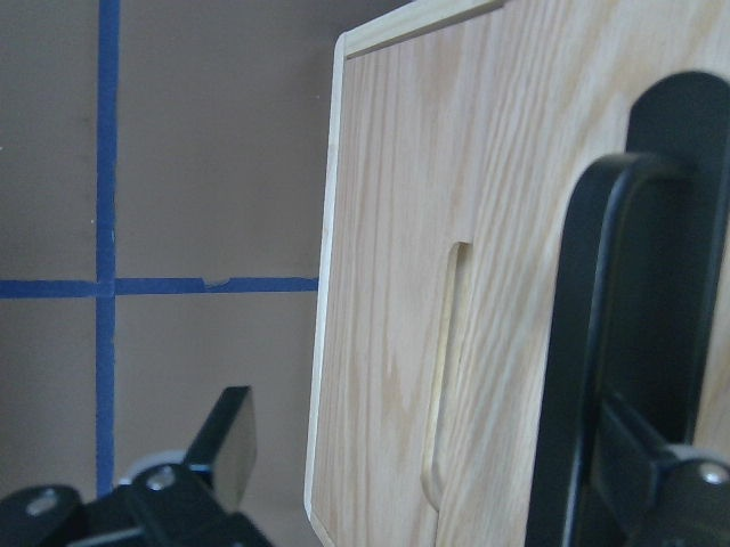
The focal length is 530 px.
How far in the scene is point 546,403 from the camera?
0.140 meters

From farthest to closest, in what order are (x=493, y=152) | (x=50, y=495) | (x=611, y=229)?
(x=493, y=152) > (x=611, y=229) > (x=50, y=495)

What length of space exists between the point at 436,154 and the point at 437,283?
2.24 inches

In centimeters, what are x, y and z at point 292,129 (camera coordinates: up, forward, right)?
(8.9, 33.4, -5.1)

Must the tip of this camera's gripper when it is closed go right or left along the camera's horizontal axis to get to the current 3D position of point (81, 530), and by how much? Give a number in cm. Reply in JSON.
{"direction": "left", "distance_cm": 6.3}

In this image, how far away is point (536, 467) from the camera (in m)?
0.143

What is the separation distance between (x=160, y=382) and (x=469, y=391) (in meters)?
0.205

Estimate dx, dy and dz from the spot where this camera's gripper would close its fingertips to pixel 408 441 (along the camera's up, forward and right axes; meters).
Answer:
(-0.044, 0.099, 0.005)

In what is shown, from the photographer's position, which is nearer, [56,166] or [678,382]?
[678,382]

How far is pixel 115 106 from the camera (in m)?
0.287

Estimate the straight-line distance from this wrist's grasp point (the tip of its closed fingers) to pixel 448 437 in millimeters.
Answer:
82

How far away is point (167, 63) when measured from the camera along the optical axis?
0.295m

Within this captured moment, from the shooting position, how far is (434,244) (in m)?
0.239

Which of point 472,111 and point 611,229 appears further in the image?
point 472,111

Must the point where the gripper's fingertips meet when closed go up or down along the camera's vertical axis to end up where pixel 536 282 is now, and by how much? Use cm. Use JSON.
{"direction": "up", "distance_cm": 3.5}

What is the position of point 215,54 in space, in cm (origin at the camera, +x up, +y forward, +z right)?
(12.5, 30.5, -9.1)

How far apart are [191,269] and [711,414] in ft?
0.900

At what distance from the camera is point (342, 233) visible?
32.8 centimetres

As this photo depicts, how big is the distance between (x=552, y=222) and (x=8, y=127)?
26.6 cm

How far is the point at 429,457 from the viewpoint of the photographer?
243 mm

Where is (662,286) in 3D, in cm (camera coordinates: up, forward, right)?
(-0.4, 13.8, 7.5)

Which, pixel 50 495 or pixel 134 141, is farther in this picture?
pixel 134 141

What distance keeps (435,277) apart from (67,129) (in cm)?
20.8

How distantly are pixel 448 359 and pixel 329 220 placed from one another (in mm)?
148

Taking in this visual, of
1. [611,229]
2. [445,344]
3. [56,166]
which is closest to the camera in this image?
[611,229]

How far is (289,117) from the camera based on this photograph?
1.089ft

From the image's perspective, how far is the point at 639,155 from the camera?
131mm
